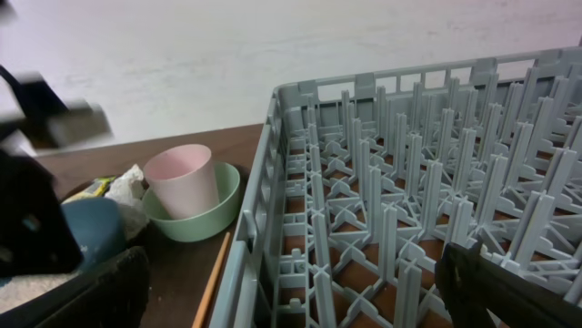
In camera coordinates, point column 232, row 79 has a depth of 57.9 centimeters.
The depth of point column 161, row 108 is 60.8 centimeters.
For point column 272, row 110 versus point column 99, row 56, closer to the camera is point column 272, row 110.
Of point column 80, row 119 and point column 140, row 190, the lower depth value goes to point column 80, row 119.
The z-distance from the camera to point column 322, row 21 is 52.7 centimeters.
The distance separating point column 80, row 119 and point column 272, row 110 is roughly 23.6 centimeters.
